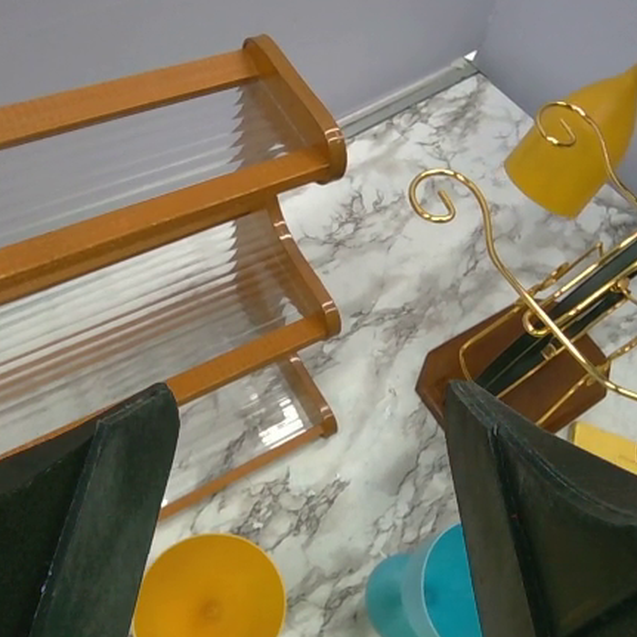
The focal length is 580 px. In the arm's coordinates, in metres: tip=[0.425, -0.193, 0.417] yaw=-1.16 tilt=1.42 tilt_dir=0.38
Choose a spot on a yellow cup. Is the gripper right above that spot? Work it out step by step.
Yellow cup: pixel (212, 596)
Going straight down, the gripper lands at: (259, 551)
Offset right in the picture ≈ -0.027 m
Offset up in the picture ≈ -0.018 m
Picture right, in the arm's axes = (cos(yaw), sin(yaw)) = (cos(-1.16), sin(-1.16)) = (0.399, -0.917)
Picture up, in the arm's axes = (-sin(yaw), cos(yaw)) = (0.917, 0.399)
Move = offset right * picture right + offset up * picture up = -0.027 * (0.399, -0.917) + (-0.018) * (0.917, 0.399) = (-0.027, 0.018) m
Goal = tip + move = (0.425, -0.193) + (-0.027, 0.018) = (0.398, -0.175) m
Distance to move = sqrt((-0.027)^2 + 0.018^2) = 0.032 m
Lined up (within 0.02 m)? 0.032 >= 0.02, so no
